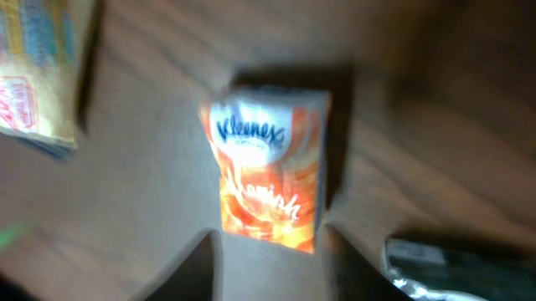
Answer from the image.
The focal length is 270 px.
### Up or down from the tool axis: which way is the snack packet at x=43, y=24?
up

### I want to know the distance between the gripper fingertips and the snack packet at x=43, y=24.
13.2 cm

